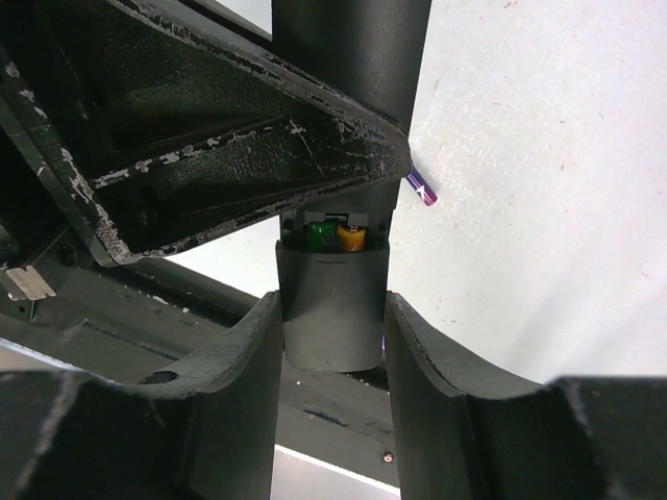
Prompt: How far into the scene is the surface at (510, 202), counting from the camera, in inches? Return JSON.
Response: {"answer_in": 12.4}

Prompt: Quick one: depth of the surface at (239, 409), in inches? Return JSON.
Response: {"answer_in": 2.9}

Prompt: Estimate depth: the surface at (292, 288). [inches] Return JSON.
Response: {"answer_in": 5.5}

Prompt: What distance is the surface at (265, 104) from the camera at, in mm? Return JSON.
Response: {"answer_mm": 101}

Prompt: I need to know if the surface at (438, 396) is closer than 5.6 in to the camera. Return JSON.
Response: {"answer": true}

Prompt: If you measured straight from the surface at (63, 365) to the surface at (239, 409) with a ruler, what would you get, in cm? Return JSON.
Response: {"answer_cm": 44.1}

